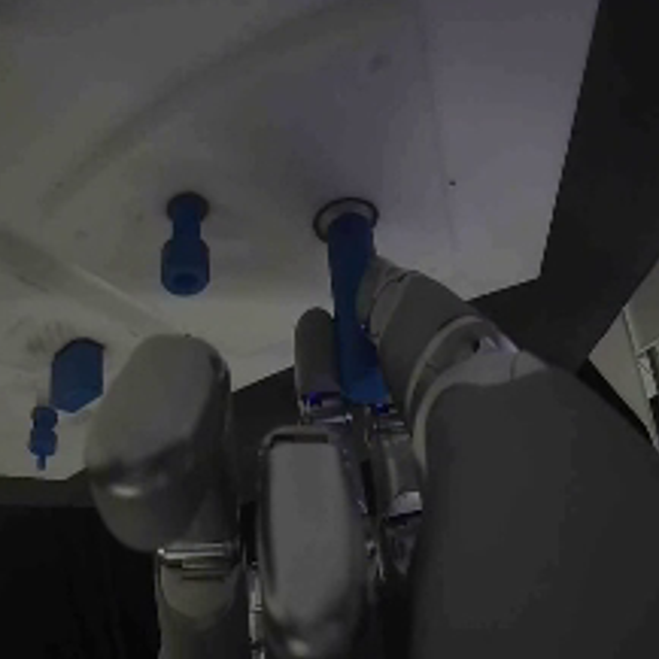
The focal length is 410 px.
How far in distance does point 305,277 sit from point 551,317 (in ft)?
0.669

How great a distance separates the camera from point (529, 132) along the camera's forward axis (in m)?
0.122

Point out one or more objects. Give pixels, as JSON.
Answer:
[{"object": "long blue peg", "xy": [356, 311]}]

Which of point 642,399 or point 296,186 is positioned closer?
point 296,186

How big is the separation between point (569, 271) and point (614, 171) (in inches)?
3.35

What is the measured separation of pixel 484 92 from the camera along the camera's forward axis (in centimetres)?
10.8

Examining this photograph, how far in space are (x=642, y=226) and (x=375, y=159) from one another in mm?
164

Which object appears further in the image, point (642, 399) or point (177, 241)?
point (642, 399)

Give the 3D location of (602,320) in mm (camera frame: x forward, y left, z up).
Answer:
(301, -232, 15)

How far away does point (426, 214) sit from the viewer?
145 mm

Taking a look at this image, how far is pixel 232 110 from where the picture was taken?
0.099 meters

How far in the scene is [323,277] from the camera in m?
0.170

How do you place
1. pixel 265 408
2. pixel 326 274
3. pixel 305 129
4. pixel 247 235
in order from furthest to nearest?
1. pixel 265 408
2. pixel 326 274
3. pixel 247 235
4. pixel 305 129

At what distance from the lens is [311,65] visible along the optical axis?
92 millimetres

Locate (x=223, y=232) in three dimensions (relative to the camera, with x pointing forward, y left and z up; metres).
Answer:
(0.133, 0.034, 0.025)

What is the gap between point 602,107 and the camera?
0.112 m

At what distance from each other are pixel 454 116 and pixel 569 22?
0.129ft

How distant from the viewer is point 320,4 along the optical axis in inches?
3.26
